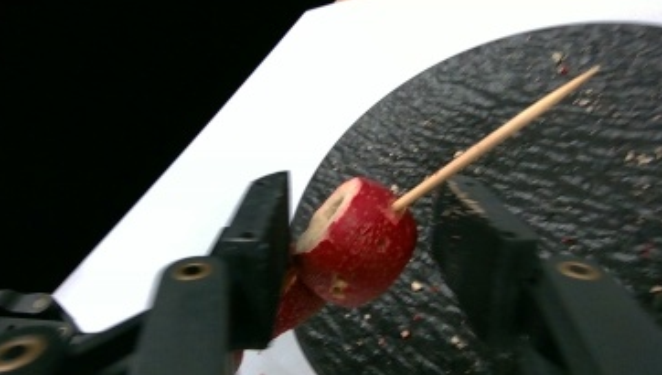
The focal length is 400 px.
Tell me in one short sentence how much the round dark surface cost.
I can't tell its price from the photo.
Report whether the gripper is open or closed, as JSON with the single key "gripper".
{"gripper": "open"}
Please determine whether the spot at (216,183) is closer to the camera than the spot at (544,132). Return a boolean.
False
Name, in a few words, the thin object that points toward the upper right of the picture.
A pointed wooden stick
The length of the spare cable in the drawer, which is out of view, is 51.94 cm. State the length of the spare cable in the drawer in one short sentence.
The spare cable in the drawer is 51.94 cm long.
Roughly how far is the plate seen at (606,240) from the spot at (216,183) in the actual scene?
Approximately 325 mm.
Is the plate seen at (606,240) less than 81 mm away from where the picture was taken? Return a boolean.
False
